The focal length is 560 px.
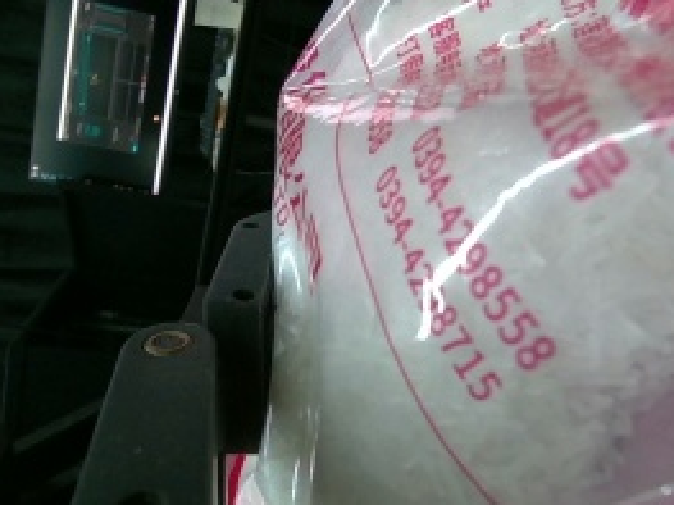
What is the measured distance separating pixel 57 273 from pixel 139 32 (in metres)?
0.80

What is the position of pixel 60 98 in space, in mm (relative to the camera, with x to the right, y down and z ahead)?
(-681, -379, 1365)

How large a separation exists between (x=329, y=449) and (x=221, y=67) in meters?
1.26

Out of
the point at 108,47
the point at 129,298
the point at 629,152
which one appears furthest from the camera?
the point at 129,298

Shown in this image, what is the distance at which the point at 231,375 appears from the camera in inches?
3.48

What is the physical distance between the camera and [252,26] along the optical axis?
3.748 ft

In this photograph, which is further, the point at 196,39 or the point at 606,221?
the point at 196,39

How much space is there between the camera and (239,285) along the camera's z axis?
94 mm

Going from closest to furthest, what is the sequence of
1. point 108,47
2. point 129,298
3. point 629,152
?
point 629,152 → point 108,47 → point 129,298

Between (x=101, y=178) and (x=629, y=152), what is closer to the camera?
(x=629, y=152)

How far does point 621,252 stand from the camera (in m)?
0.06

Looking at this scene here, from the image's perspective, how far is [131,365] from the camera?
73 mm

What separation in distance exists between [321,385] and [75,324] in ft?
5.07

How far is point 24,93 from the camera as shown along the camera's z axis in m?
1.57

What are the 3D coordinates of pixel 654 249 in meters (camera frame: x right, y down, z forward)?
(0.035, 0.000, 0.061)

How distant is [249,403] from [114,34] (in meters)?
1.47

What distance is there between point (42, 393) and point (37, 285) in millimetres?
507

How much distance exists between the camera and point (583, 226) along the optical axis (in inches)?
2.54

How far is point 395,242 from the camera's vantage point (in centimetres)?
7.8

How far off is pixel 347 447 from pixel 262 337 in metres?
0.02

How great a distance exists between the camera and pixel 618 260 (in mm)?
63

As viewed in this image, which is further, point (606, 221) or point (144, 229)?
point (144, 229)

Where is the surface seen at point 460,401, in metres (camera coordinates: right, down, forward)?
(0.016, 0.019, 0.070)
